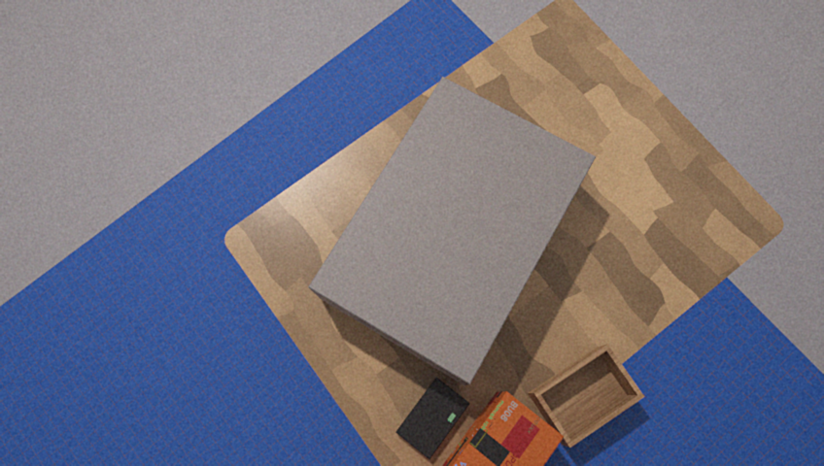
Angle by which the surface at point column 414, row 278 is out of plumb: 90°
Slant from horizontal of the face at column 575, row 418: 0°
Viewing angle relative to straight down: 15°
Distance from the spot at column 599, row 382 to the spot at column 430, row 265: 18 cm
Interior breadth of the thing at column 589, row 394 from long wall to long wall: 4 cm
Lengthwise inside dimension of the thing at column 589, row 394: 7 cm
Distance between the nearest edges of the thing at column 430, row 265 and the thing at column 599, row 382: 5 cm
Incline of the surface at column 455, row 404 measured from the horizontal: 0°
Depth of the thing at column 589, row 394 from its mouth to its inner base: 3 cm
